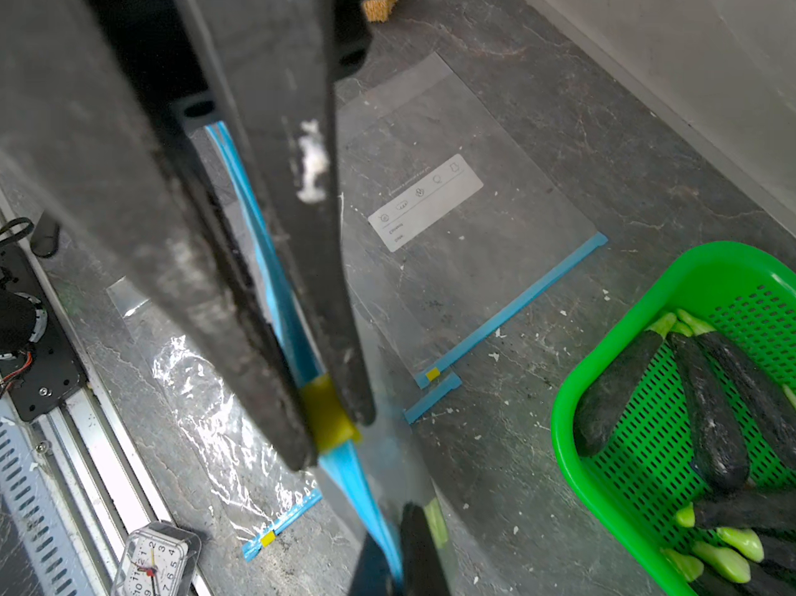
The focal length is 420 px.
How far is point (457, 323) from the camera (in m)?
0.461
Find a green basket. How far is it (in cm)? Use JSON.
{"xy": [730, 283], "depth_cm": 39.1}
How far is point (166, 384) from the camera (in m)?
0.452
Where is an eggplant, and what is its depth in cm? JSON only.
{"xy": [601, 405], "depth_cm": 39.8}
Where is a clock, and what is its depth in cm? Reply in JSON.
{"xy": [153, 581], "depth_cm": 37.8}
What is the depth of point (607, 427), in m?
0.390
